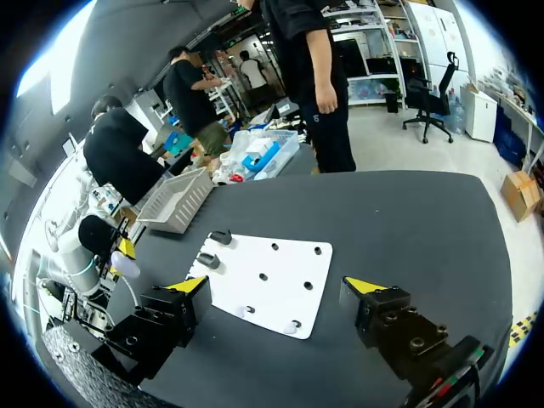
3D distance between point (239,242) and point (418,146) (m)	2.00
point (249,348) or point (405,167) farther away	point (405,167)
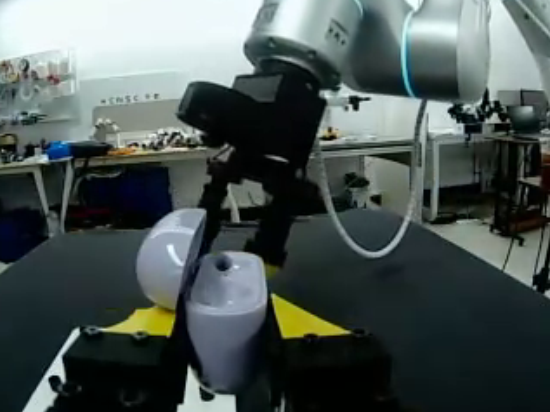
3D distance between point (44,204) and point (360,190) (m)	2.51
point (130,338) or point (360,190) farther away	point (360,190)
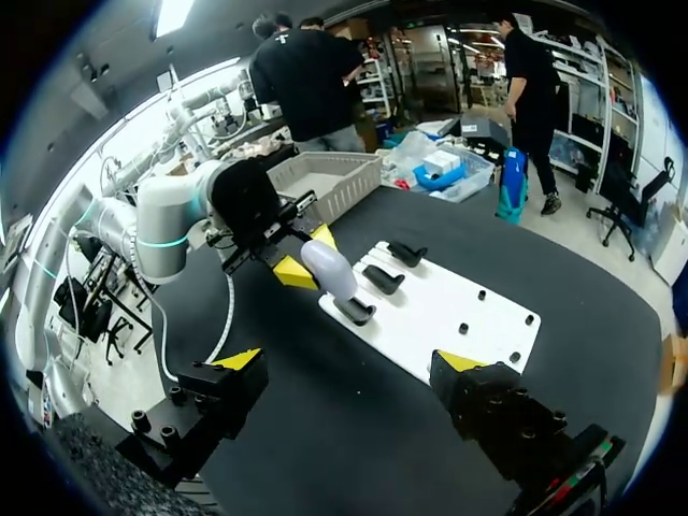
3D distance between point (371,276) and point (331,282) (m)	0.16
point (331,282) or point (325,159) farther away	point (325,159)
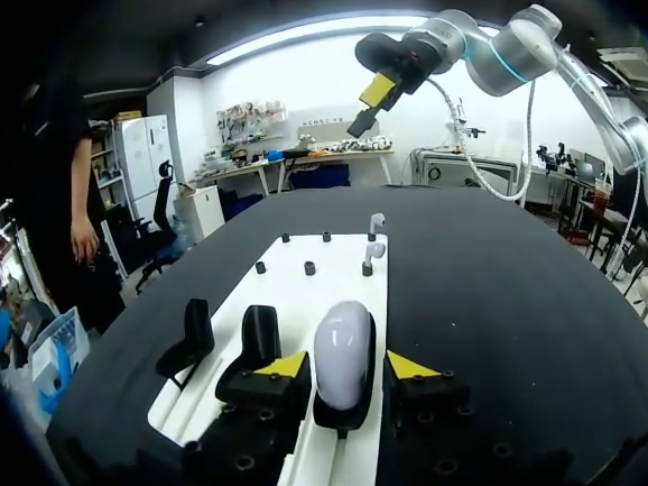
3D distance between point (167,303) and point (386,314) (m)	0.26
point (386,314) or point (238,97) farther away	point (238,97)
